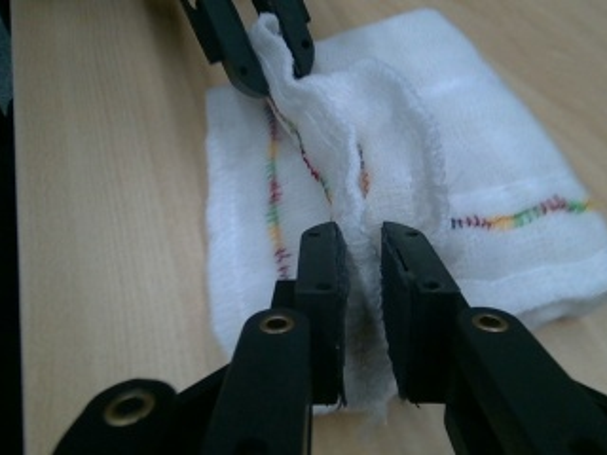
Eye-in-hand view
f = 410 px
Which has more distance from the camera: point <105, 328> or point <120, 203>? Tell me briefly. -> My answer is point <120, 203>.
Which is nearer in depth, point <200, 163> or point <518, 55>? Tell me briefly. -> The nearer one is point <200, 163>.
Depth to point <128, 370>, please. (Unit: metres) Tell me briefly. -> Around 0.142 meters.
